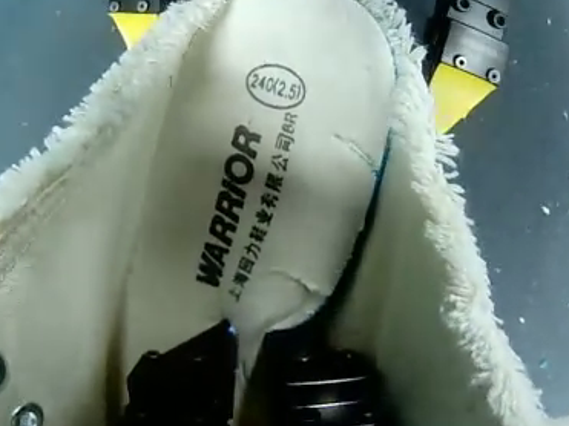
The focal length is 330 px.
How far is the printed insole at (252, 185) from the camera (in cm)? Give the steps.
True size ≈ 6.0 cm
Edges: (153, 161), (365, 214)
Size in pixels = √((365 - 153)² + (214 - 161)²) = 219 px
Depth = focal length · true size / size in pixels = 330 · 6.0 / 219 = 9.0 cm
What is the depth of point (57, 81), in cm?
13.3
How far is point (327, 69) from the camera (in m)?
0.078
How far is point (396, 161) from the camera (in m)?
0.075
